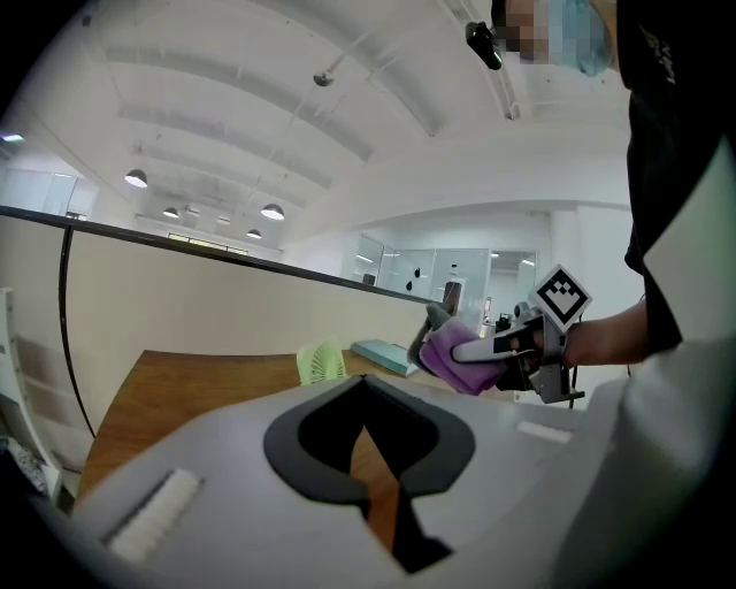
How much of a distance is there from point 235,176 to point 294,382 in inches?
205.65

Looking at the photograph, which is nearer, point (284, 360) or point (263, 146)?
point (284, 360)

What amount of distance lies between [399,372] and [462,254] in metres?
3.89

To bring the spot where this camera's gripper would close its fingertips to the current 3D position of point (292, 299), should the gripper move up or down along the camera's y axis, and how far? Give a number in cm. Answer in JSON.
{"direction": "up", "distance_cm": 3.2}

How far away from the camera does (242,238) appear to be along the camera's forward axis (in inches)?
186.48

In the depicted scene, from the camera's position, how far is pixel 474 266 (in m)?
3.39

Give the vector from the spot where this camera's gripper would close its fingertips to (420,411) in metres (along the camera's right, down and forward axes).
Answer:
(0.016, -0.002, -0.045)

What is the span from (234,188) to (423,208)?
491.7 cm

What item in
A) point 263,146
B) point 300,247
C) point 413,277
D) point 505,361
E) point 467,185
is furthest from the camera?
point 300,247

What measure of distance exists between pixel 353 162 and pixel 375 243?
2.02m

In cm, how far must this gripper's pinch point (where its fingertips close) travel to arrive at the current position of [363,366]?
49.9

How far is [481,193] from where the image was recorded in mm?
1593

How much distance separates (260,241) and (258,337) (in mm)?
5901

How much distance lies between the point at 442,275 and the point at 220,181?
20.391 ft

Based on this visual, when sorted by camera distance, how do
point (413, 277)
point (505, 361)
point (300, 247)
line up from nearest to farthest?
1. point (505, 361)
2. point (413, 277)
3. point (300, 247)

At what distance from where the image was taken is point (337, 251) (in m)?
3.78

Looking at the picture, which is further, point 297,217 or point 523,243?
point 297,217

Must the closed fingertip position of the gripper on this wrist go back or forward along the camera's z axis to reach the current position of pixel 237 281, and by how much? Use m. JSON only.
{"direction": "forward", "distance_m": 0.296}

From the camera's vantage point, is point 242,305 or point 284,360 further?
point 284,360

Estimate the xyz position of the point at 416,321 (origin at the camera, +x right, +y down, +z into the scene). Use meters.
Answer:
(0.328, 0.184, 1.079)

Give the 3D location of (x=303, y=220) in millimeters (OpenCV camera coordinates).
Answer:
(-1880, -2188, 4846)

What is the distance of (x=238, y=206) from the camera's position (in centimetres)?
429.3

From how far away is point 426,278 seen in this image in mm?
4222

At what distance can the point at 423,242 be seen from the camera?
163.73 inches

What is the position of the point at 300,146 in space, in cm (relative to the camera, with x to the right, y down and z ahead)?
(-129.6, -293.2, 275.2)

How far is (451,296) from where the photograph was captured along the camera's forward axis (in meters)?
1.79

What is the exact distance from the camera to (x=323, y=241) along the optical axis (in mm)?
4184
